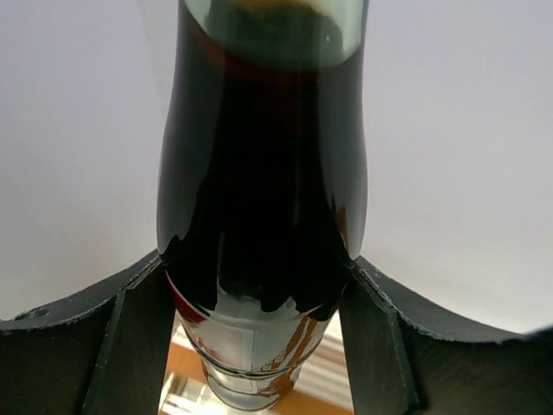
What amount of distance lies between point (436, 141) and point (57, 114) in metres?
0.311

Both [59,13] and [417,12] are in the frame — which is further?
[417,12]

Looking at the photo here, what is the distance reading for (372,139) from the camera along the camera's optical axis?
1.150 ft

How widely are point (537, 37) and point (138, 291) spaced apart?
29.6cm

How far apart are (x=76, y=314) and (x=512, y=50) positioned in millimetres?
307

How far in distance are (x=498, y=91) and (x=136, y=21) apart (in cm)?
30.4

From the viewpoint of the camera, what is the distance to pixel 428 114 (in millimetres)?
312

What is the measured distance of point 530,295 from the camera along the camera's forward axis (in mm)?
458

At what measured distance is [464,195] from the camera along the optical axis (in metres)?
0.367

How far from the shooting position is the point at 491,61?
263 mm

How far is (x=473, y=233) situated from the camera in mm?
405

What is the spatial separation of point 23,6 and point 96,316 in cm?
21.2

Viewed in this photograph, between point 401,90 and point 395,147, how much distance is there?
0.209 ft

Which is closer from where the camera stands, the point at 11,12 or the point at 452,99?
the point at 11,12

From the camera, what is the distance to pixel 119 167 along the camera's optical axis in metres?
0.342

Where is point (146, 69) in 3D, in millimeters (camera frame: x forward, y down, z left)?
(341, -132, 125)

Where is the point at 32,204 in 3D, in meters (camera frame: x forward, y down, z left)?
(0.249, -0.002, 0.171)

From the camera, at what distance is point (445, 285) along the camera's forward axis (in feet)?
1.633

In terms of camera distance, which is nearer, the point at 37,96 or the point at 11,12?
the point at 11,12

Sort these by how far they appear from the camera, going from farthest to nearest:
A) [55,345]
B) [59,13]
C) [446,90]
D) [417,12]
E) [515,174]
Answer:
[515,174] → [446,90] → [417,12] → [59,13] → [55,345]

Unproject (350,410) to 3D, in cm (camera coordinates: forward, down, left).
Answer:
(23.8, 13.7, -5.0)

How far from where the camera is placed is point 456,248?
0.436 metres

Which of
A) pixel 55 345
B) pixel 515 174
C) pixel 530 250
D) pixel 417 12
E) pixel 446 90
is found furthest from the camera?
pixel 530 250
